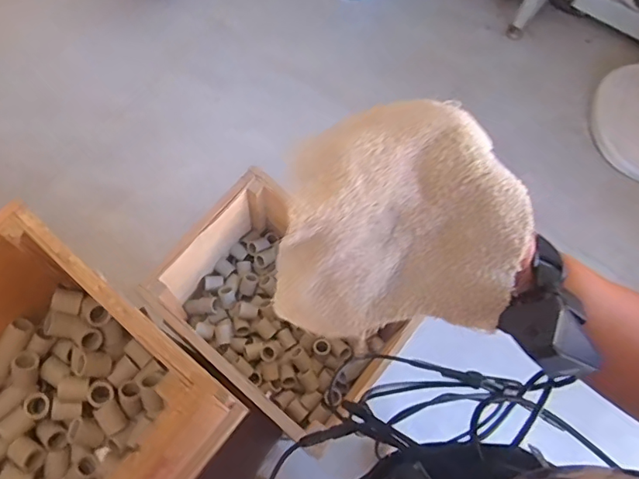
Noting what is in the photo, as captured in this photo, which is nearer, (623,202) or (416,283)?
(416,283)

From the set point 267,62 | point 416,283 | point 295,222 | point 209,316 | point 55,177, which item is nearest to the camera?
point 295,222

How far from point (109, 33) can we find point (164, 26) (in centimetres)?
22.4

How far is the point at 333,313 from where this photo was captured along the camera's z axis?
0.323m

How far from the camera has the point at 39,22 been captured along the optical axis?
1.921 metres

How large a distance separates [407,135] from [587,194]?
1695 millimetres

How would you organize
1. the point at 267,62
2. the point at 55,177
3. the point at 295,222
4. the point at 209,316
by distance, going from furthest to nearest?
the point at 267,62
the point at 55,177
the point at 209,316
the point at 295,222

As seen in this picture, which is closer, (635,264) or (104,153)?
(104,153)

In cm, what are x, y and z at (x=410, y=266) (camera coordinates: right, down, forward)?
(5.8, 1.7, 33.1)

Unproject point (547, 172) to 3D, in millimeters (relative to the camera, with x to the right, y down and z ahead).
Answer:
(759, -225, 1780)

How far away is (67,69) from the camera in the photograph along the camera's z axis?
70.02 inches

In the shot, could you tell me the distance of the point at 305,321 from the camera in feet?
1.087

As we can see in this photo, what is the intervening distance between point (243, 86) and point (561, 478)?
5.216ft

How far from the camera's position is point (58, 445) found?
64.3 centimetres

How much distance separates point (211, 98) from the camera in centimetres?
169.4

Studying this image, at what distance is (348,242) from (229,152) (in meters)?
1.392

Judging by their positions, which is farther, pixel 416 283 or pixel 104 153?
pixel 104 153

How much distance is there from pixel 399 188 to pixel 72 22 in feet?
6.660

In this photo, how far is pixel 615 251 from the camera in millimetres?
1812

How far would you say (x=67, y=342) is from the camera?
2.206ft

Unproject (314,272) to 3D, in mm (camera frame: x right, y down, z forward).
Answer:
(-3, 20, 310)

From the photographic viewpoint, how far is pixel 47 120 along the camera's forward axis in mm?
1686

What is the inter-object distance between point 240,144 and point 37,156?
672mm
